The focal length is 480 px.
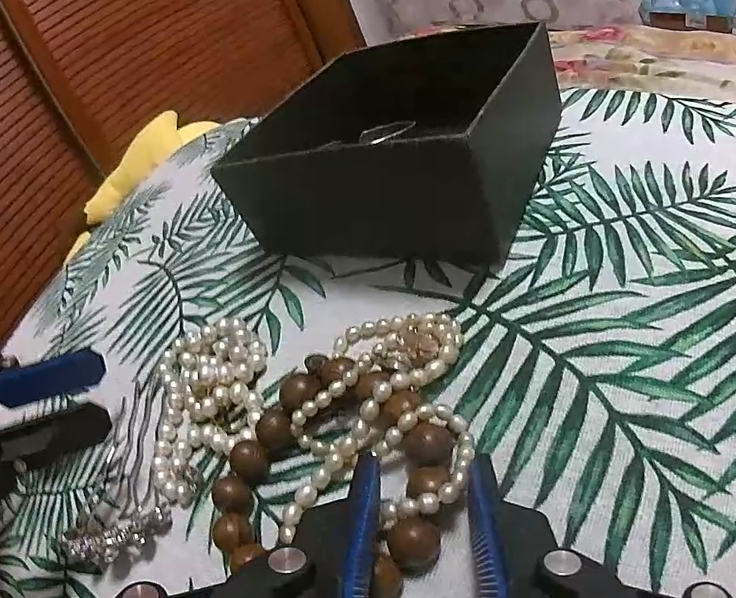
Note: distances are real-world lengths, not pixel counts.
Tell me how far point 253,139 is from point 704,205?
8.24 inches

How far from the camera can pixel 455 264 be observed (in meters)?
0.189

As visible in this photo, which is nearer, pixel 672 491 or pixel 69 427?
pixel 672 491

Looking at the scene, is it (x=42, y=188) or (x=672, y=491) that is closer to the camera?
(x=672, y=491)

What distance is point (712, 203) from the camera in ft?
0.521

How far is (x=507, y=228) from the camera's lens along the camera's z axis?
0.178m

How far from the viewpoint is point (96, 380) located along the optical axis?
195 millimetres

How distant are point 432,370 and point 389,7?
2391 millimetres

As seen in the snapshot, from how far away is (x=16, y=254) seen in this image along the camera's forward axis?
0.787 m

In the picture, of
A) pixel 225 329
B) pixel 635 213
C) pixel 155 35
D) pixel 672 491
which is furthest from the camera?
pixel 155 35

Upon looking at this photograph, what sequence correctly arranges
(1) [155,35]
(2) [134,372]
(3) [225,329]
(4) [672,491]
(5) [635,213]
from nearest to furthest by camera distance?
(4) [672,491]
(5) [635,213]
(3) [225,329]
(2) [134,372]
(1) [155,35]

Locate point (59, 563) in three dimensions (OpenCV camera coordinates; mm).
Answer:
(-147, 113, 164)

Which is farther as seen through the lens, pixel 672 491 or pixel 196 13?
pixel 196 13

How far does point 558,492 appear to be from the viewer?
114mm

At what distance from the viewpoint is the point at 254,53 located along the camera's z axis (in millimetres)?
1146

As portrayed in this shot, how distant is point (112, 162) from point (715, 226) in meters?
1.049

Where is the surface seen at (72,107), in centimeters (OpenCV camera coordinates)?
(-61.0, -40.2, 80.1)

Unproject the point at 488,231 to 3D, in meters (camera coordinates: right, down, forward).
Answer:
(0.042, -0.025, 0.167)

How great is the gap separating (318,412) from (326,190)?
0.087 meters

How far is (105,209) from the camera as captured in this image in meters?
0.673

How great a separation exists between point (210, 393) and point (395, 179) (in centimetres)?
10.7

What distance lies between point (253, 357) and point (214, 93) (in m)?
1.089

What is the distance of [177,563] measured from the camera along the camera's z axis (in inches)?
5.64
